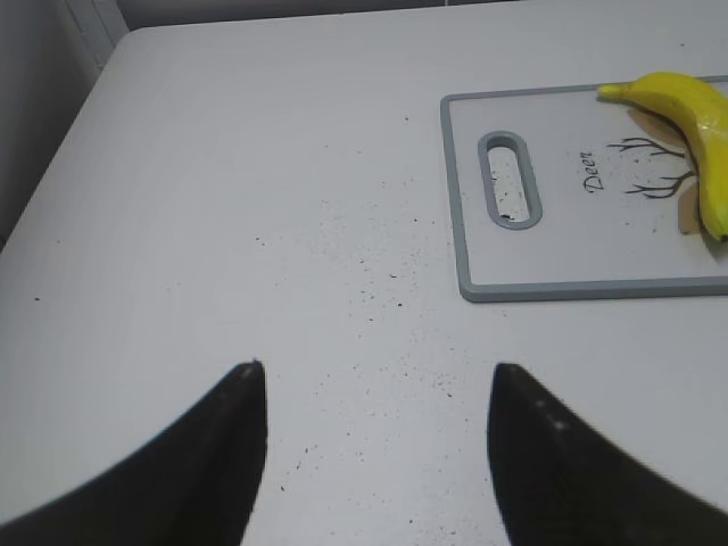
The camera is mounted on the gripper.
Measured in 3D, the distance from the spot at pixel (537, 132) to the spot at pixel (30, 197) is 0.478 m.
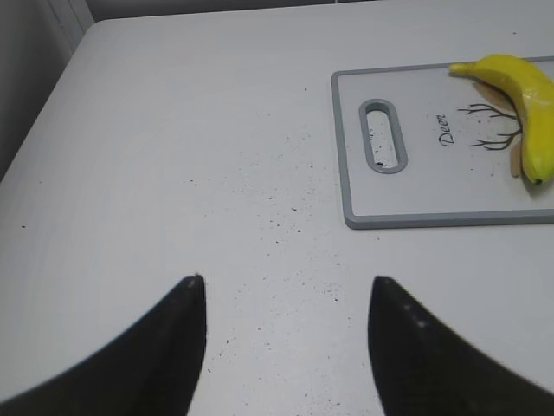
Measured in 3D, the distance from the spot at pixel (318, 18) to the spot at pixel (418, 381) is 0.599 m.
